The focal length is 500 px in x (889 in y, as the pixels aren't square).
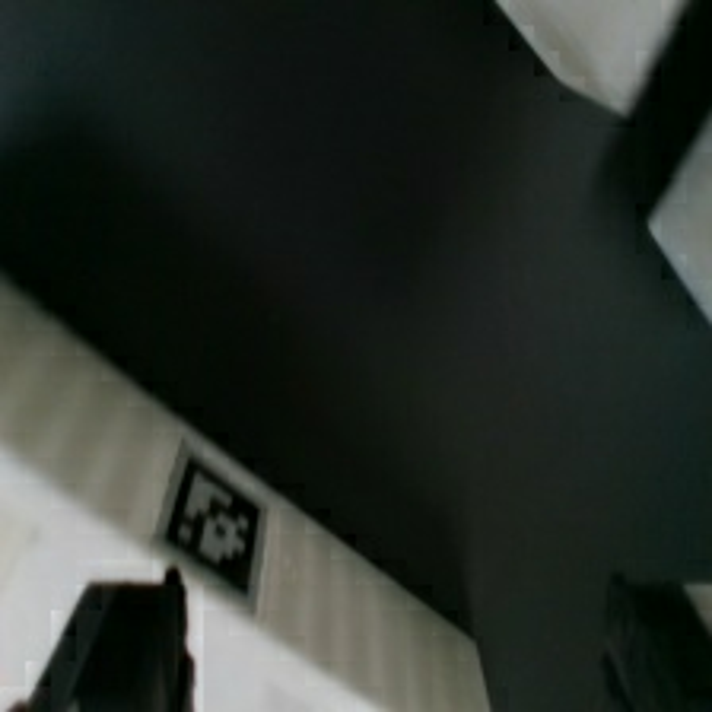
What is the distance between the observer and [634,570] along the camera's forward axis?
15.6 centimetres

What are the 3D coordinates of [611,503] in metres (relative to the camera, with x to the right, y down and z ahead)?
(0.075, 0.026, 0.150)

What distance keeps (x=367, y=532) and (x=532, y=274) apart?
0.201 ft

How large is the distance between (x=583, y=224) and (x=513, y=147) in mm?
23

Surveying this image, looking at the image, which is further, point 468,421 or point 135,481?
point 468,421

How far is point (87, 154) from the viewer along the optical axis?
0.388ft

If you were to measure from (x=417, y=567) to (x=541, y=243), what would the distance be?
0.063 metres

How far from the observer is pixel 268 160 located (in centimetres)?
12.1

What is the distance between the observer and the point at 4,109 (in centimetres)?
11.5

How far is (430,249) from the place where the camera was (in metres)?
0.129

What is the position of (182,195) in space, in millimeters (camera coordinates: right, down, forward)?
(-43, -21, 122)

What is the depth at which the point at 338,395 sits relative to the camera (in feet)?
0.447

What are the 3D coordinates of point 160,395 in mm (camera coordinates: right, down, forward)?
(-53, 7, 133)

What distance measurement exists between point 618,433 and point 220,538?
0.363 ft

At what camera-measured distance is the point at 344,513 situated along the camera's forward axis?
0.145 meters

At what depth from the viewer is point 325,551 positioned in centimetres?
14.0

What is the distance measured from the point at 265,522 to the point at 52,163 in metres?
0.070

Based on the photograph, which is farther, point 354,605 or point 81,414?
point 354,605

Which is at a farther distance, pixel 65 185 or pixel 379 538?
pixel 379 538

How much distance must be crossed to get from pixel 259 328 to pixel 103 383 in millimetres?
38

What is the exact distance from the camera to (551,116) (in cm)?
12.4
